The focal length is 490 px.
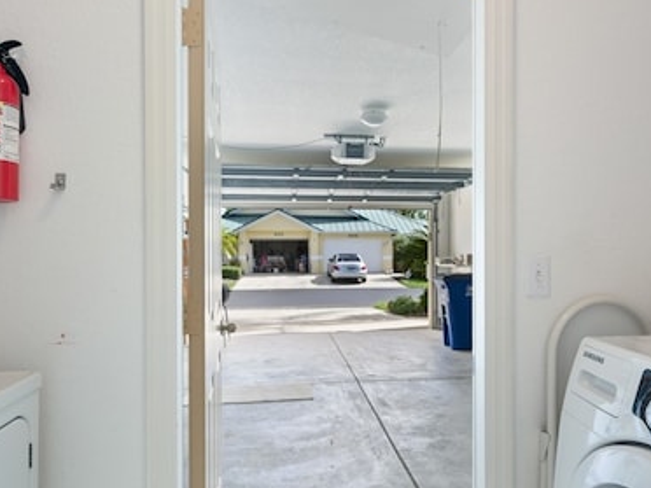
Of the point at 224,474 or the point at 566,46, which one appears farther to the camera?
the point at 224,474

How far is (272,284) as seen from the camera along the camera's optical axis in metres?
16.3

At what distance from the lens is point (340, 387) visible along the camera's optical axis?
4510 mm

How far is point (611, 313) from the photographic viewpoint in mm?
1421

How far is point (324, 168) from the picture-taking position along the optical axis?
21.4ft

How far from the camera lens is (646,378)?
0.95 m

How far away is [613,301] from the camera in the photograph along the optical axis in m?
1.39

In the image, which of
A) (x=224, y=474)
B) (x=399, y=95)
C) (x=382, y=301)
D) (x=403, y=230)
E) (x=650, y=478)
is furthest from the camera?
(x=403, y=230)

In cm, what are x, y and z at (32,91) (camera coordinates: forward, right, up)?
(123, -72, 38)

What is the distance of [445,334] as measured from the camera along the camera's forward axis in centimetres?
630

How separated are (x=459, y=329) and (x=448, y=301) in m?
0.37

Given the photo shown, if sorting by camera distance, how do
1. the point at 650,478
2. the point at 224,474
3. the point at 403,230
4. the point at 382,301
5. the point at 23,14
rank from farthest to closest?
the point at 403,230 > the point at 382,301 > the point at 224,474 > the point at 23,14 > the point at 650,478

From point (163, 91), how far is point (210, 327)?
79 centimetres

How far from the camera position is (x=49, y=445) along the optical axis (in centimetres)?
125

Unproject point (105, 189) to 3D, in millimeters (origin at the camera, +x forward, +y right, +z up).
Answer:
(1244, -550, 136)

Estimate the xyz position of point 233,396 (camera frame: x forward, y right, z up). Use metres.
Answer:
(4.25, -0.79, -1.32)

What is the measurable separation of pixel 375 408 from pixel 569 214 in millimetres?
2938

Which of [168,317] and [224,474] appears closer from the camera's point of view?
[168,317]

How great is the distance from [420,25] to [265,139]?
3.40 meters

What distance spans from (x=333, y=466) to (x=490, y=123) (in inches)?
91.9

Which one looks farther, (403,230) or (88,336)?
(403,230)

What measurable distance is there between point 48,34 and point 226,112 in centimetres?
350

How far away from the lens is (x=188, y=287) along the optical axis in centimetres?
145
